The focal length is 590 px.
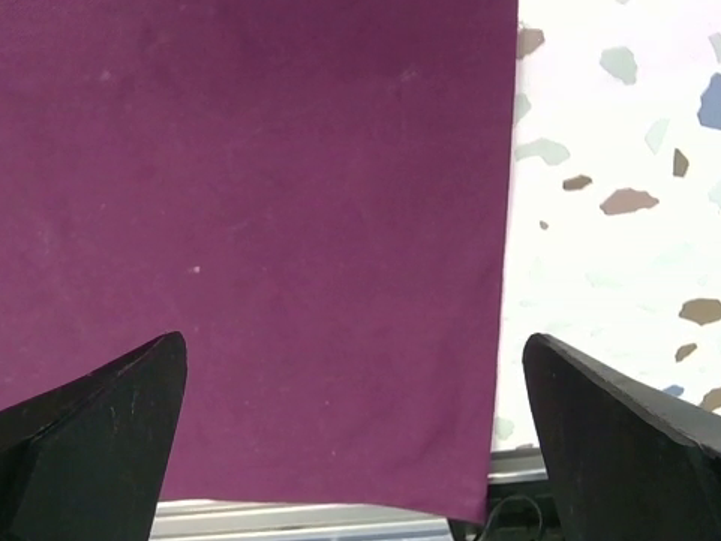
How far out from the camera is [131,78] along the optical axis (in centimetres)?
19.8

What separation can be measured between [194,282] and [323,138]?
91 millimetres

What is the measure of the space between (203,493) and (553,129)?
0.992ft

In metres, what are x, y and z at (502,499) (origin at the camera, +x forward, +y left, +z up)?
(0.351, -0.085, -0.138)

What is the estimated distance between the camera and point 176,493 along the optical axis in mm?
372

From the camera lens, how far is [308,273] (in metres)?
0.249

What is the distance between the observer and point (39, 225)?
9.45 inches

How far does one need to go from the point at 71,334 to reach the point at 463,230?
0.631 ft

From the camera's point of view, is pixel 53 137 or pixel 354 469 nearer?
pixel 53 137

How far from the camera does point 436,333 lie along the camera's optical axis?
0.268 m

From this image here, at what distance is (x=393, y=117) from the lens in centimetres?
20.3

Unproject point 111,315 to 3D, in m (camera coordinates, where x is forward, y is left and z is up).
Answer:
(0.272, 0.115, -0.021)

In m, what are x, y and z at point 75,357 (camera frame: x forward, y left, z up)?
(0.293, 0.142, -0.044)

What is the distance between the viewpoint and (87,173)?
22.2 centimetres

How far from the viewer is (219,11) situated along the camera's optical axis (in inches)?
7.19

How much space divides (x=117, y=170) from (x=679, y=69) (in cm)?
19.8

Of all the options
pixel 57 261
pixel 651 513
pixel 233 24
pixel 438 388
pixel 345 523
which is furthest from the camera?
pixel 345 523

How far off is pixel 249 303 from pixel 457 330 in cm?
9.4

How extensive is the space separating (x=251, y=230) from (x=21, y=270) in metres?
0.108

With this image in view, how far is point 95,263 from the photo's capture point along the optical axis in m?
0.251

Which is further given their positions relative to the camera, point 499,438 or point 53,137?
point 499,438

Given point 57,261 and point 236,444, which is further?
point 236,444

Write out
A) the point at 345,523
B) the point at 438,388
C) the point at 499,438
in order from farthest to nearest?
the point at 345,523, the point at 499,438, the point at 438,388
